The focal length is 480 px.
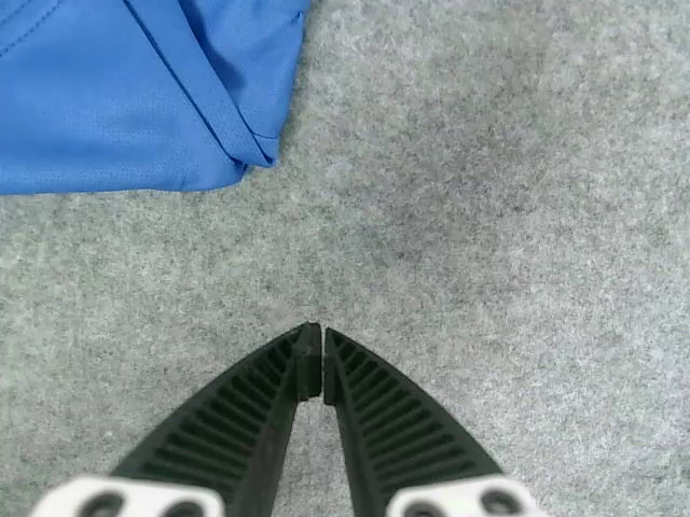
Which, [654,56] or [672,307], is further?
[672,307]

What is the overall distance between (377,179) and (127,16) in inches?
4.09

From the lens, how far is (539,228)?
0.217 metres

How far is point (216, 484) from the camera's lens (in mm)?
79

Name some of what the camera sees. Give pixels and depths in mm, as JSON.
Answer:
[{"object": "blue shirt", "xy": [119, 97], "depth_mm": 161}]

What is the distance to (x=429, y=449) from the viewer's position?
0.088m

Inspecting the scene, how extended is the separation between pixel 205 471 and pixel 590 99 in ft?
0.688

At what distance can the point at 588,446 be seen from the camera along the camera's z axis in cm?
24.1

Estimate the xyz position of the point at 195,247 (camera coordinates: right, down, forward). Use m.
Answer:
(-0.063, -0.005, 0.192)

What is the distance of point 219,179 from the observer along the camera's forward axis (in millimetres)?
176

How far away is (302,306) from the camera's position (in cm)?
20.4

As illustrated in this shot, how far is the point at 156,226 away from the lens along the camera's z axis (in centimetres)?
18.9

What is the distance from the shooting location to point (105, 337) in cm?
19.2

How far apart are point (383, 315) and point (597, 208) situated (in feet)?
0.357

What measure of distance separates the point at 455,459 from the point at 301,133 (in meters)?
0.143

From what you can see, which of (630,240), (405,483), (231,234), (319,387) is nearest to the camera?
(405,483)

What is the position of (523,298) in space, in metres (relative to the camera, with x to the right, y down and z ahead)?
(0.076, 0.018, 0.222)

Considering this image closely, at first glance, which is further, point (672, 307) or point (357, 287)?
point (672, 307)
